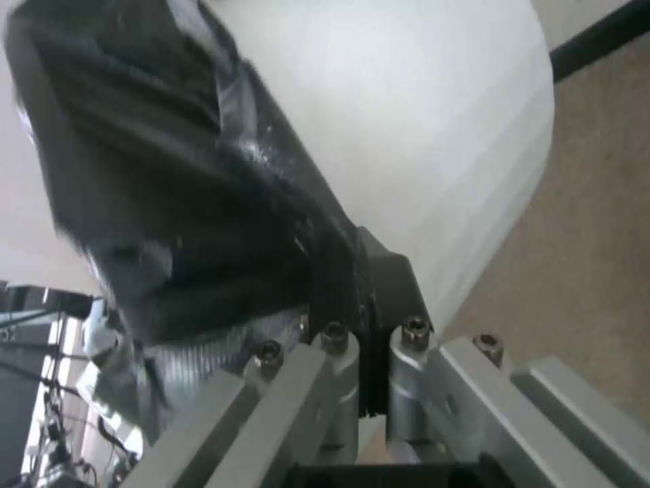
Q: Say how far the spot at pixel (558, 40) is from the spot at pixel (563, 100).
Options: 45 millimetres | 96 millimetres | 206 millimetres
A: 96 millimetres
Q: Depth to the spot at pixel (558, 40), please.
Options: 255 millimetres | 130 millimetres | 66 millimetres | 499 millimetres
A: 499 millimetres
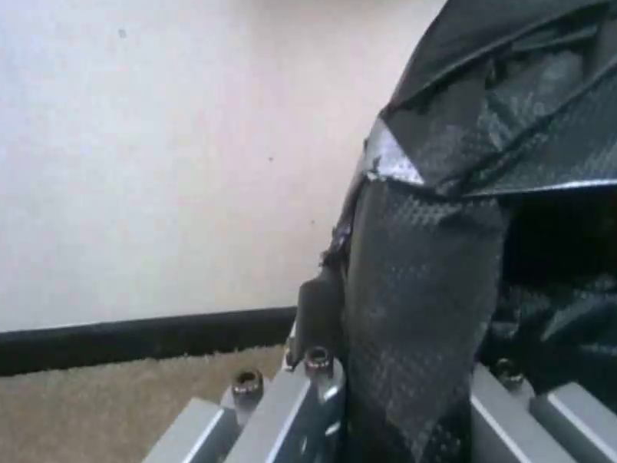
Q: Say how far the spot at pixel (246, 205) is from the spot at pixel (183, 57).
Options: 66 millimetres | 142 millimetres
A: 142 millimetres
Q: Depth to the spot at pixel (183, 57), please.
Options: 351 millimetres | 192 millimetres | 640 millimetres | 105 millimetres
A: 351 millimetres
